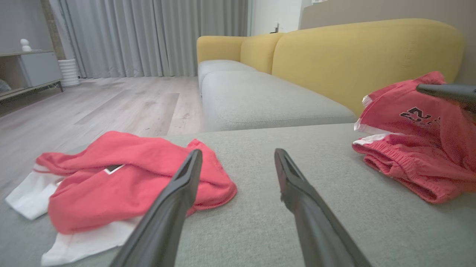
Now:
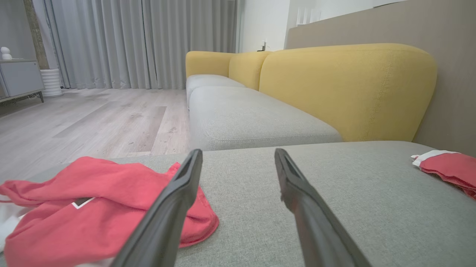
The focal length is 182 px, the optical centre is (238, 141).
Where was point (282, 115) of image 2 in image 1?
[296, 97]
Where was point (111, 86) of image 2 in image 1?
[125, 74]
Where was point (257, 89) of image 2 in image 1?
[270, 72]
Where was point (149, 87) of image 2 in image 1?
[162, 75]
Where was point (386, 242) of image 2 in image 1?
[401, 211]
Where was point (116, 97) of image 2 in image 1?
[130, 85]
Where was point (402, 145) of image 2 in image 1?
hidden
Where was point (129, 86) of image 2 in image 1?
[142, 74]
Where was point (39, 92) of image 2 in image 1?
[58, 82]
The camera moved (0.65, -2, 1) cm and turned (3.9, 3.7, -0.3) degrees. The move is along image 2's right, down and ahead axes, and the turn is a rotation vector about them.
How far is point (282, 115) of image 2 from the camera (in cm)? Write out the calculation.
In image 1: (296, 97)
Lens distortion: small
With the camera's turn undone = (296, 97) rotated by (-3.9, -3.7, 0.3) degrees = (283, 111)
Parallax in y = 111 - 115 = -4 px, too small to triangulate
Estimated depth: about 76.1 cm
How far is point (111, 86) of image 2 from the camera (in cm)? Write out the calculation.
In image 1: (125, 74)
Lens distortion: small
With the camera's turn undone = (125, 74) rotated by (-3.9, -3.7, 0.3) degrees = (111, 85)
Parallax in y = 85 - 86 = -1 px, too small to triangulate
Estimated depth: about 312.4 cm
